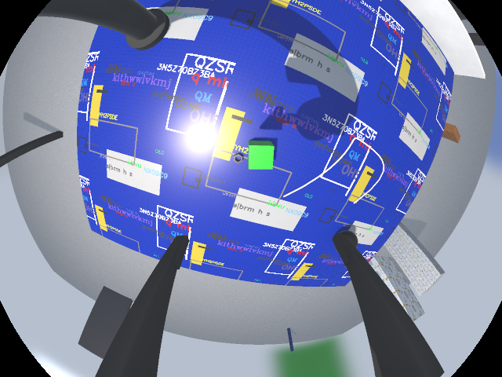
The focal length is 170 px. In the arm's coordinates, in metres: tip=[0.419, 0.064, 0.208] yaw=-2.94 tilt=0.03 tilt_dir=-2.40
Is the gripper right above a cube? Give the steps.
Cube: pixel (260, 155)
Spot straight below the gripper: (251, 154)
Offset right in the image ≈ 0.016 m
Offset up in the image ≈ -0.001 m
Image right, in the arm's axes = (cos(yaw), sin(yaw)) = (cos(-2.94), sin(-2.94)) = (-0.980, -0.200)
Image up, in the arm's axes = (-sin(yaw), cos(yaw)) = (0.200, -0.980)
Move = offset right * image right + offset up * image up = 0.016 * (-0.980, -0.200) + (-0.001) * (0.200, -0.980) = (-0.016, -0.002) m
Target = tip + move = (0.419, 0.064) + (-0.016, -0.002) = (0.403, 0.062) m
Length of the move = sqrt((-0.016)^2 + (-0.002)^2) = 0.016 m
Lined up (within 0.02 m)? 0.016 < 0.02, so yes
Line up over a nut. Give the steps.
Nut: pixel (238, 155)
Spot straight below the gripper: (251, 154)
Offset right in the image ≈ -0.021 m
Offset up in the image ≈ -0.010 m
Image right, in the arm's axes = (cos(yaw), sin(yaw)) = (cos(-2.94), sin(-2.94)) = (-0.980, -0.200)
Image up, in the arm's axes = (-sin(yaw), cos(yaw)) = (0.200, -0.980)
Move = offset right * image right + offset up * image up = -0.021 * (-0.980, -0.200) + (-0.010) * (0.200, -0.980) = (0.019, 0.014) m
Target = tip + move = (0.419, 0.064) + (0.019, 0.014) = (0.438, 0.078) m
Length of the move = sqrt(0.019^2 + 0.014^2) = 0.024 m
Already lined up (within 0.02 m)? 0.024 >= 0.02, so no
